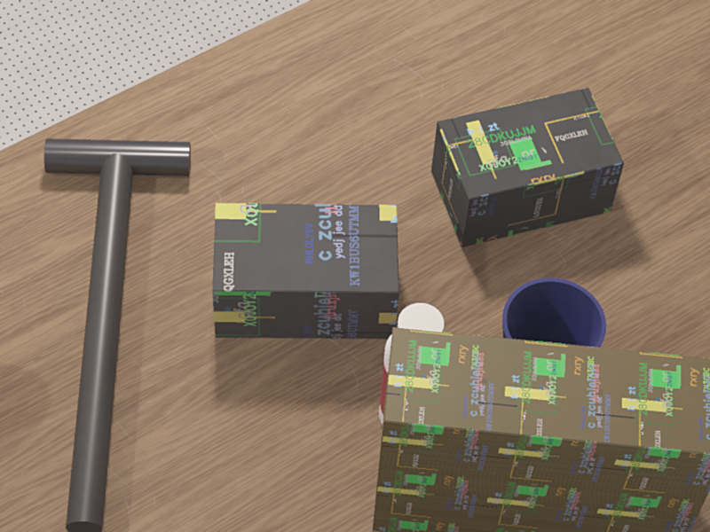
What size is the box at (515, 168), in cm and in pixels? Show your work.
Real size ≈ 14.0 cm
Edges: (438, 187), (615, 144)
Size in the image = sqrt((615 - 438)^2 + (187 - 144)^2) = 182 px
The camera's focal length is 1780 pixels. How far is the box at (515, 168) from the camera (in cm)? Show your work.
Depth = focal length * real size / size in the image = 1780 * 14.0 / 182 = 136.9 cm
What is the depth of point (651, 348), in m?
1.309
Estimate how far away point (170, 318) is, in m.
1.309
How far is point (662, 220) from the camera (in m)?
1.371
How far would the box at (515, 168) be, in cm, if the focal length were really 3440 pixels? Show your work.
Depth = focal length * real size / size in the image = 3440 * 14.0 / 182 = 264.6 cm
